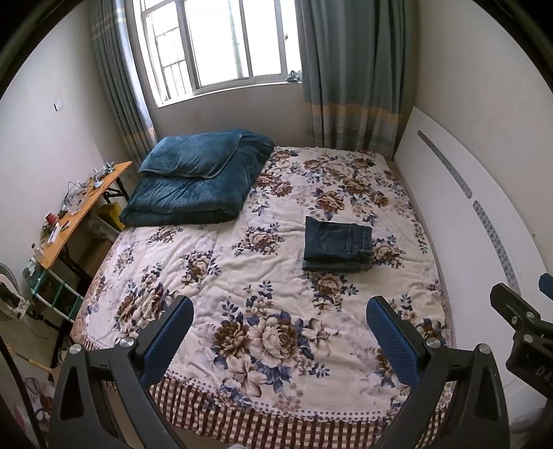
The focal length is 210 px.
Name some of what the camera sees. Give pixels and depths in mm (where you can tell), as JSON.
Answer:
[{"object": "cluttered wooden side table", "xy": [82, 208]}, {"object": "pillow", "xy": [193, 155], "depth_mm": 1160}, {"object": "white headboard panel", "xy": [468, 221]}, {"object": "flowered bedspread", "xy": [242, 276], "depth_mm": 829}]

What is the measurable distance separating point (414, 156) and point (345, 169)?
19.08 inches

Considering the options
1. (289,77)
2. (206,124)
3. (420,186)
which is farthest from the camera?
(206,124)

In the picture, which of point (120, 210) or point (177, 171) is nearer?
point (177, 171)

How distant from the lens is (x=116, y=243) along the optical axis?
1.083 m

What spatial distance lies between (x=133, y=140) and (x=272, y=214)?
6.013 ft

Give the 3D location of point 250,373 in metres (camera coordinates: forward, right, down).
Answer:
(0.560, -0.085, 0.474)

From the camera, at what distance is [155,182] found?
3.900 feet

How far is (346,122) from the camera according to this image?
1436 millimetres

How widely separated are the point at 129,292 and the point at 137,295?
6.0 centimetres

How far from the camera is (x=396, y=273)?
2.503 feet

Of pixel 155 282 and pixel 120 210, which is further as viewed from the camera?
pixel 120 210

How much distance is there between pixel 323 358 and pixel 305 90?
1603 millimetres

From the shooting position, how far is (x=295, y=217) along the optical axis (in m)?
1.029

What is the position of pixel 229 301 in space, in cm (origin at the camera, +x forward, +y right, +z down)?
(75.5, -17.8, 28.7)

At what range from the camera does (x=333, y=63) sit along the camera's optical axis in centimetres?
113.9

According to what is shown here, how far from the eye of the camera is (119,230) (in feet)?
5.352

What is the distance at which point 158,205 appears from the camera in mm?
1096
